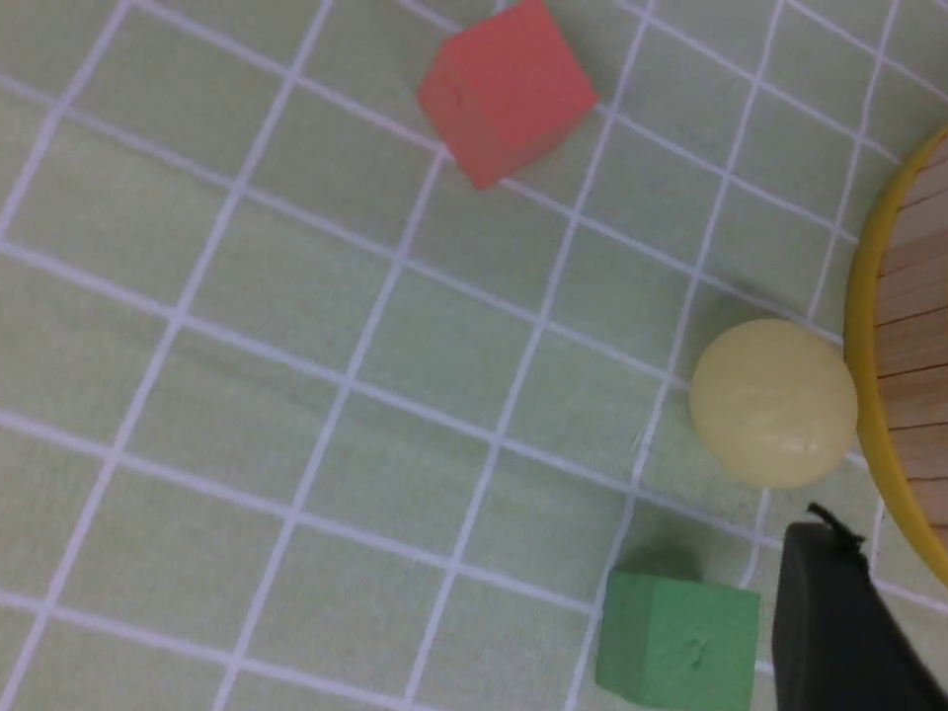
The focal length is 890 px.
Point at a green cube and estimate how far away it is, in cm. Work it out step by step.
Pixel: (675, 663)
Edges: (601, 634), (754, 655)
Size in the image = √((754 − 601)² + (655 − 634)²) = 154 px
Actual size ≈ 4.6 cm
Distance from the camera = focal length × actual size / size in the image = 890 × 4.6 / 154 = 26.6 cm
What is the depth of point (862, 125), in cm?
35.2
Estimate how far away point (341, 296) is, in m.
0.263
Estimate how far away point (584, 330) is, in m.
0.291
